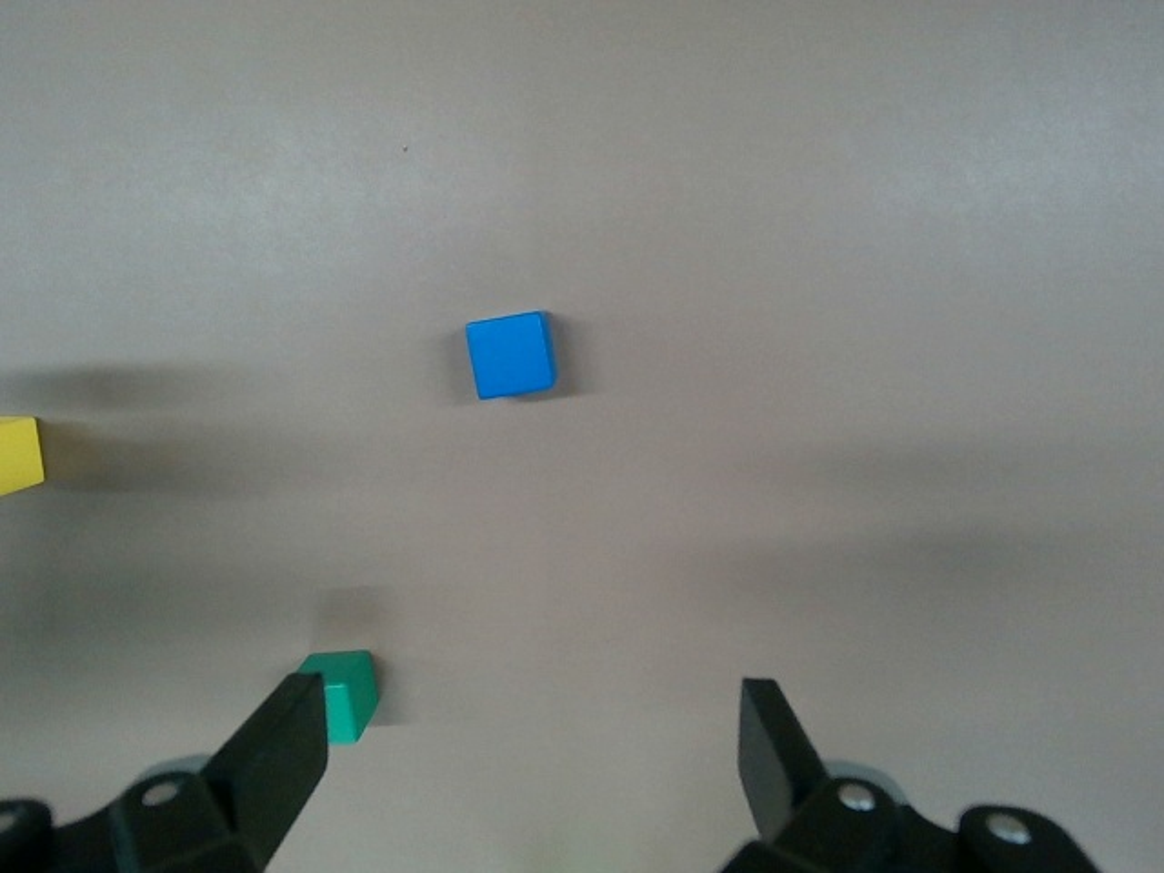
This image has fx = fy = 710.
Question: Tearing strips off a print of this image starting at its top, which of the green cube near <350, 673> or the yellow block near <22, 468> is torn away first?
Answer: The yellow block.

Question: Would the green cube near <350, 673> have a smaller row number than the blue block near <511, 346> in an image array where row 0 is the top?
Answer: No.

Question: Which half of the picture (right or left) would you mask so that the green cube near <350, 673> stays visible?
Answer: Right.

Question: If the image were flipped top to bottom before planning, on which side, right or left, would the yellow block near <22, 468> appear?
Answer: Left.

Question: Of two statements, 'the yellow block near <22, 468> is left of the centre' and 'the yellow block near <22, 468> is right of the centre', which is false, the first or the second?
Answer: The second.

